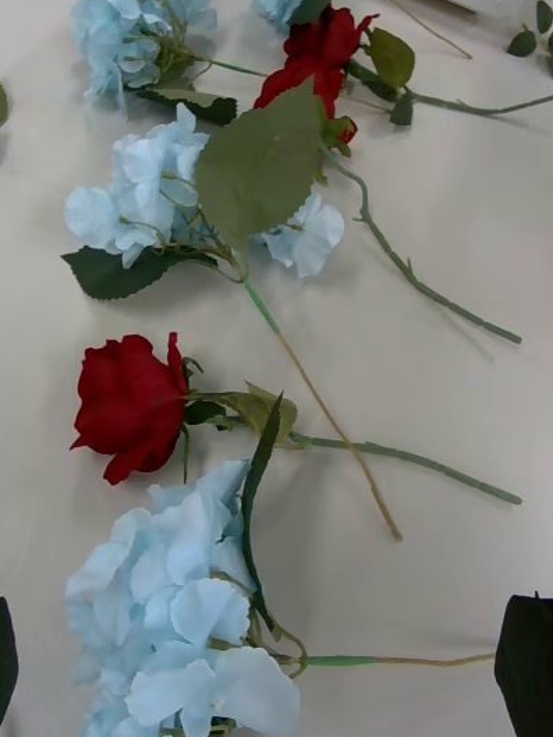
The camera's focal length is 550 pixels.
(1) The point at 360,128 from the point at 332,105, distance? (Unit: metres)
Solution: approx 0.09 metres
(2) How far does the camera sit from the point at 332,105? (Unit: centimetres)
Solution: About 45 centimetres from the camera.
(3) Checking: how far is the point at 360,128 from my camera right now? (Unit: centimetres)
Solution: 53 centimetres from the camera.
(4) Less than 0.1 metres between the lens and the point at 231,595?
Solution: no
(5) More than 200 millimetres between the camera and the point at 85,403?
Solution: yes
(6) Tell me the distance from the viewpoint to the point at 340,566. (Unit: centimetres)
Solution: I'd say 35 centimetres.
